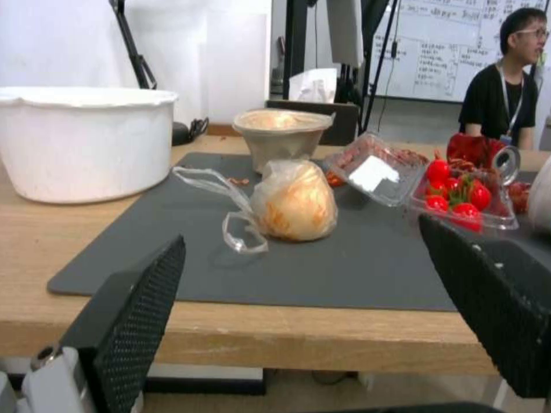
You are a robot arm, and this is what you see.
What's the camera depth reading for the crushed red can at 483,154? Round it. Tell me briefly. The distance from the camera to the crushed red can at 483,154 is 51 cm.
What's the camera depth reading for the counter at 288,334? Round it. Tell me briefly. The distance from the camera to the counter at 288,334 is 18 cm.
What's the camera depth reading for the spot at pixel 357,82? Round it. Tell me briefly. The distance from the camera to the spot at pixel 357,82 is 205 cm.
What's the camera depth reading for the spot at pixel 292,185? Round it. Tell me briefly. The distance from the camera to the spot at pixel 292,185 is 27 cm.
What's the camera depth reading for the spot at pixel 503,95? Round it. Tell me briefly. The distance from the camera to the spot at pixel 503,95 is 175 cm.
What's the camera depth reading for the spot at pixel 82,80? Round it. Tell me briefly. The distance from the camera to the spot at pixel 82,80 is 76 cm.
